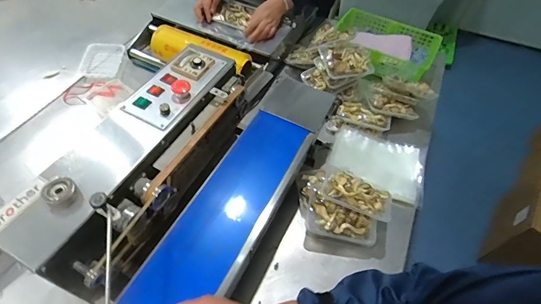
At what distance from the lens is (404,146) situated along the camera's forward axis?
95.5 centimetres

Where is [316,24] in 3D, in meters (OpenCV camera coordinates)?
(0.189, -0.530, 1.329)

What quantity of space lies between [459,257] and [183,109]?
6.008 feet

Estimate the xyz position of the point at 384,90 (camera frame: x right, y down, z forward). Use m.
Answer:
(0.361, -0.196, 1.032)

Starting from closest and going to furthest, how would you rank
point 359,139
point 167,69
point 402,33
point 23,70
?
point 167,69 < point 359,139 < point 23,70 < point 402,33

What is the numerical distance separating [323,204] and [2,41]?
4.635 feet

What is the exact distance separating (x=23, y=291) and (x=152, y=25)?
0.901 metres

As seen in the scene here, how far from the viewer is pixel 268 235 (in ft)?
2.642

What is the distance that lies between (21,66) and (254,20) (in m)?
0.801

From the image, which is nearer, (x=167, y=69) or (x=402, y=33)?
(x=167, y=69)

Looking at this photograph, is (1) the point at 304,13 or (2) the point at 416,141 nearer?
(2) the point at 416,141

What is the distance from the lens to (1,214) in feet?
1.614

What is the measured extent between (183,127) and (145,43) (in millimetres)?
663

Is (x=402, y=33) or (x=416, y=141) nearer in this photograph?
(x=416, y=141)

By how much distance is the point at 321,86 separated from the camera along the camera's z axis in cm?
101.7

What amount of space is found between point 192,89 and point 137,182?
0.740 ft

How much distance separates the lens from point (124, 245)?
567mm

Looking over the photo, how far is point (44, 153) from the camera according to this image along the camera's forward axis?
0.880 m

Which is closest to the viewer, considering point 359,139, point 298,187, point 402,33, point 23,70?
point 298,187

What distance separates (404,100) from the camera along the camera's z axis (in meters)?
1.031

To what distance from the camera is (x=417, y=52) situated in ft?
3.801

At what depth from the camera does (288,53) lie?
48.00 inches

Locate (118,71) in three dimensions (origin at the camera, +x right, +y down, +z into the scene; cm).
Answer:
(-52.5, -27.9, 109.9)
